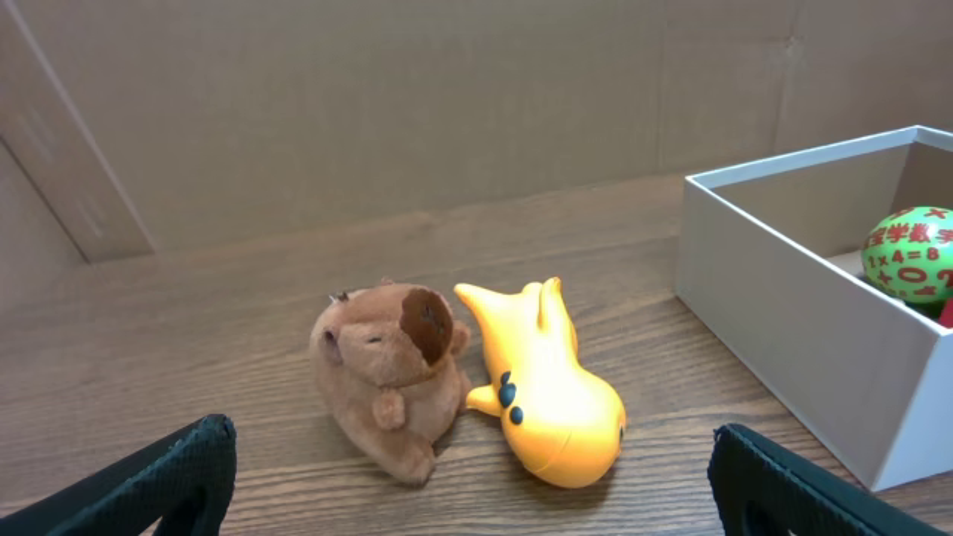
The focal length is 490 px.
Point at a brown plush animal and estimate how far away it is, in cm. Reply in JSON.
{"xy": [389, 340], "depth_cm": 24.5}
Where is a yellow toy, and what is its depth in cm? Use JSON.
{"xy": [557, 408], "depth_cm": 23.6}
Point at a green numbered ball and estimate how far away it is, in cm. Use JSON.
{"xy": [909, 250], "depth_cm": 31.1}
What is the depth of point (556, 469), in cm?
23.3
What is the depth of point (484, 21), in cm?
50.4
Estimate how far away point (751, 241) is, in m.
0.279
